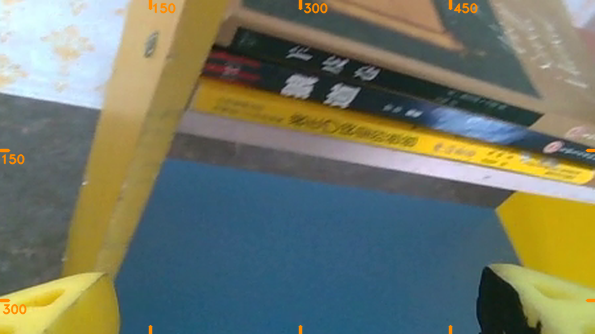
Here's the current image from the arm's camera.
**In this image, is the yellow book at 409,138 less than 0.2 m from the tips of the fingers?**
yes

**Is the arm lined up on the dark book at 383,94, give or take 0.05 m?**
yes

